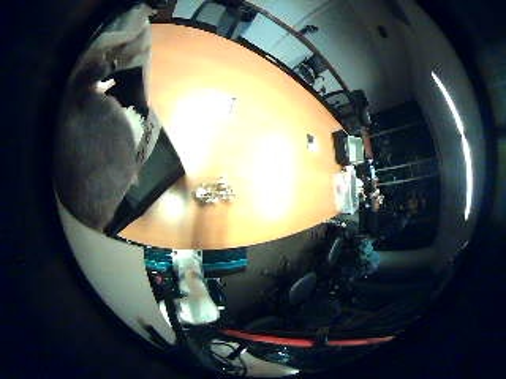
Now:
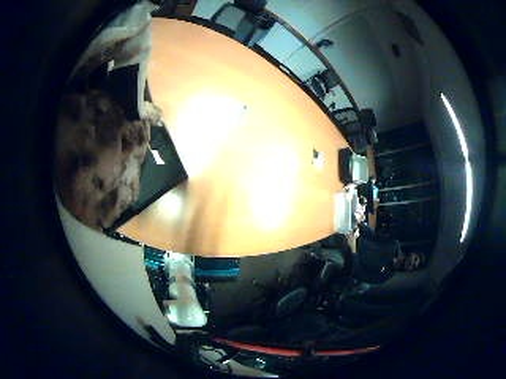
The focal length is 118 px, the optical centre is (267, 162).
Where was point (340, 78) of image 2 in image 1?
[328, 62]
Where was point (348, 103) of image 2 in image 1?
[338, 86]
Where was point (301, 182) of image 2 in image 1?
[298, 167]
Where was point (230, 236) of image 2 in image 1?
[233, 227]
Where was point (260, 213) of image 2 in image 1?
[261, 202]
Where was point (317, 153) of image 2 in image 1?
[311, 138]
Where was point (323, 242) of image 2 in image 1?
[327, 225]
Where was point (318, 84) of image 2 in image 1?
[306, 70]
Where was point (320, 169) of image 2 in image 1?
[316, 154]
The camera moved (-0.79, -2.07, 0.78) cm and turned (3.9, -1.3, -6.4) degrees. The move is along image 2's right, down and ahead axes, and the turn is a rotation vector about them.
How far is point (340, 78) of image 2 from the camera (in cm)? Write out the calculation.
Same point in image 1: (328, 62)
Lens distortion: too large to triangulate
Depth ≈ 200.2 cm
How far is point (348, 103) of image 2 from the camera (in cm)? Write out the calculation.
Same point in image 1: (338, 86)
Lens distortion: too large to triangulate
Depth ≈ 252.1 cm
